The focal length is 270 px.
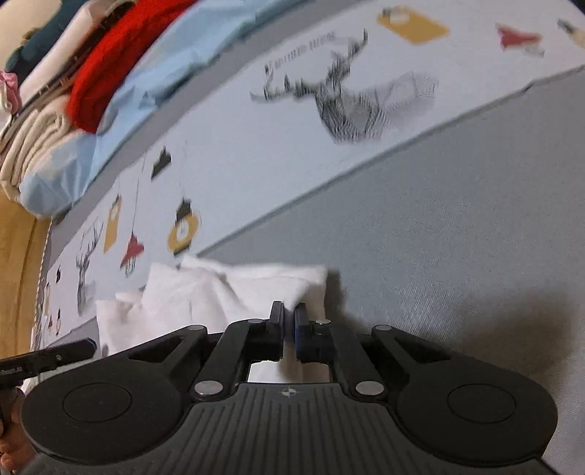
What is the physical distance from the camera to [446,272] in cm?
15.5

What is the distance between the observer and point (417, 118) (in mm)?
203

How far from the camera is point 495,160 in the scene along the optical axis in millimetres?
155

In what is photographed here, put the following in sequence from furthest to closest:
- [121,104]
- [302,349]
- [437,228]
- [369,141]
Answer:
[121,104]
[369,141]
[437,228]
[302,349]

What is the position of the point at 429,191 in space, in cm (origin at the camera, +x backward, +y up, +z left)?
(-17.9, 4.1, -10.0)

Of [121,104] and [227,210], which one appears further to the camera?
[121,104]

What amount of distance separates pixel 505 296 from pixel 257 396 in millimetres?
160

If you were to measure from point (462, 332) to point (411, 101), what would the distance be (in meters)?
0.20

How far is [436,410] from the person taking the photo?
1.79 inches

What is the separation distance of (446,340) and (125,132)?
2.688 ft

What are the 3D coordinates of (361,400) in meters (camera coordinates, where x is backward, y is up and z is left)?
(-0.054, -0.035, -0.016)

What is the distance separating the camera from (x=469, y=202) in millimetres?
159

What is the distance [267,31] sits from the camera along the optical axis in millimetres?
404

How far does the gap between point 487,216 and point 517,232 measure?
0.03 meters

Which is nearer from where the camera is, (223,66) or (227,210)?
(227,210)

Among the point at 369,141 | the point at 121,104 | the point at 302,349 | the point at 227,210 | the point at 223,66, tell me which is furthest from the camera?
the point at 121,104

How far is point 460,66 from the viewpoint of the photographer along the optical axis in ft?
0.62

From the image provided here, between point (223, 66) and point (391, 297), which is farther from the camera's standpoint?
point (223, 66)

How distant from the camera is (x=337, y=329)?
95 millimetres

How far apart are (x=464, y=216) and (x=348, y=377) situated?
0.501ft

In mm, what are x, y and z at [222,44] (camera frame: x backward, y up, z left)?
(-448, 436, 151)

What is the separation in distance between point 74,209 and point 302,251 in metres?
0.95

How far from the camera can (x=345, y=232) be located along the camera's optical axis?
20.5 cm
